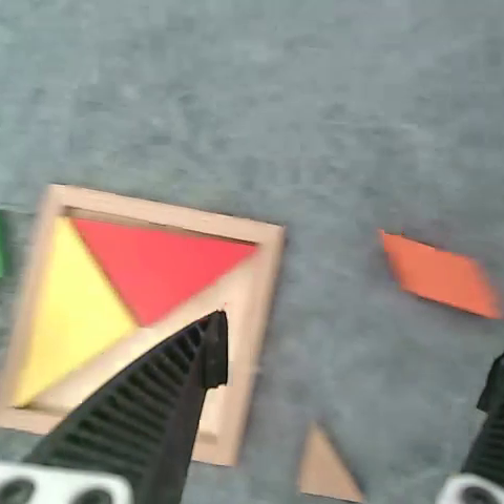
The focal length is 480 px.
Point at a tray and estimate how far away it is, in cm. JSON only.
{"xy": [266, 305], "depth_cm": 24.8}
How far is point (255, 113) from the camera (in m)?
0.26
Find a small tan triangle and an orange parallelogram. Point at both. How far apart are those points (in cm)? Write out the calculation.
Small tan triangle: pixel (323, 466), depth ≈ 24.3 cm
Orange parallelogram: pixel (439, 275), depth ≈ 24.7 cm
Offset in the image plane ≈ 11.4 cm
Depth offset = 24.7 − 24.3 = 0.4 cm
Straight-line distance = √(offset in the image plane² + depth offset²) = √(11.4² + 0.4²) = 11.4 cm
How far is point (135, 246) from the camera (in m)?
0.25
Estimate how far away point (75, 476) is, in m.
0.07
